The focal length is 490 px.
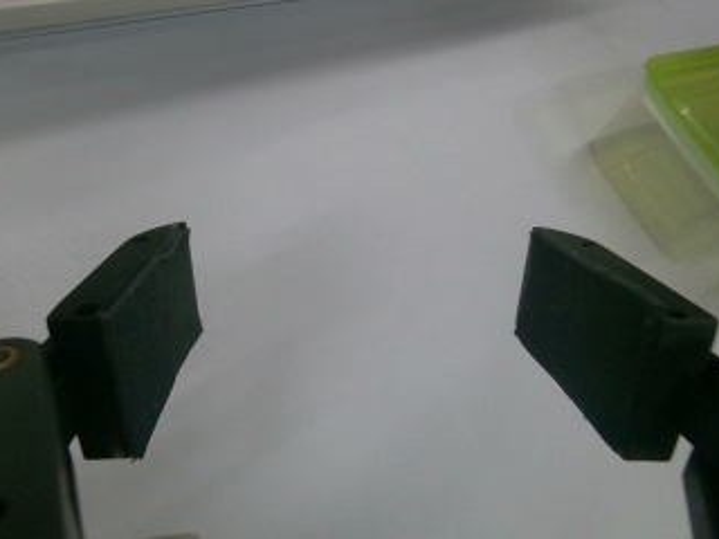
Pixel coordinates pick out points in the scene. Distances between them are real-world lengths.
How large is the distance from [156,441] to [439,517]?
0.09 metres

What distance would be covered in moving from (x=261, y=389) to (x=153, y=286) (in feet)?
0.26

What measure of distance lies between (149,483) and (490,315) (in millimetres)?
142

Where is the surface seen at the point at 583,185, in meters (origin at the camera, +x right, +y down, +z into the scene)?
(0.121, -0.046, 0.273)

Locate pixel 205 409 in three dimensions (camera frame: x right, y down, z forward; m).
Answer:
(-0.047, 0.043, 0.147)

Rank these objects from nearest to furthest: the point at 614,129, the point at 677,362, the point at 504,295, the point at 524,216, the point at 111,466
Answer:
the point at 677,362 → the point at 111,466 → the point at 504,295 → the point at 524,216 → the point at 614,129

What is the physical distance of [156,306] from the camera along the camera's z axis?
0.281ft

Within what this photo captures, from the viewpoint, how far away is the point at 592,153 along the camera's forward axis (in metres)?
0.29

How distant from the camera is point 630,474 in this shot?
20.0cm

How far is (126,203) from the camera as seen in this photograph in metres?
0.17

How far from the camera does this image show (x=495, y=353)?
0.657 feet

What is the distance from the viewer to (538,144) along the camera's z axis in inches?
10.75

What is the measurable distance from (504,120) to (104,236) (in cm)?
21.2

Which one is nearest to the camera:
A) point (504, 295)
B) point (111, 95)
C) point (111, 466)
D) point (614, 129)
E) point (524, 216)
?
point (111, 466)

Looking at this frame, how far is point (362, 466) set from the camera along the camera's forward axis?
0.521 feet

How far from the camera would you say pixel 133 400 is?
77 millimetres

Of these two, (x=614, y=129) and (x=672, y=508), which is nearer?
(x=672, y=508)

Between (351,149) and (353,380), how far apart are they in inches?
4.09

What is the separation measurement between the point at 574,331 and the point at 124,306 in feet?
0.27

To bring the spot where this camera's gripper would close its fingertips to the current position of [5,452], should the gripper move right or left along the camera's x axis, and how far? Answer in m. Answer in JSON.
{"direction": "left", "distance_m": 0.037}

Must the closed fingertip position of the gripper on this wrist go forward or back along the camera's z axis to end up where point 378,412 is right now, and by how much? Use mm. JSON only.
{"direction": "forward", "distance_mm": 61}

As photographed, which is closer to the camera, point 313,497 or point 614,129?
point 313,497

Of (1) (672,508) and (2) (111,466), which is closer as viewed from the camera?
(2) (111,466)

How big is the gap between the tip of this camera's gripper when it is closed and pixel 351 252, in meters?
0.09

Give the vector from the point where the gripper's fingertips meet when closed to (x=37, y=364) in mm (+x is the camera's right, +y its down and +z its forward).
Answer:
(-43, 18, -42)

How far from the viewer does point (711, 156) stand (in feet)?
0.77

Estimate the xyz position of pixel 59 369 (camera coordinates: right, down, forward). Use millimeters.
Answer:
(-46, 15, 71)
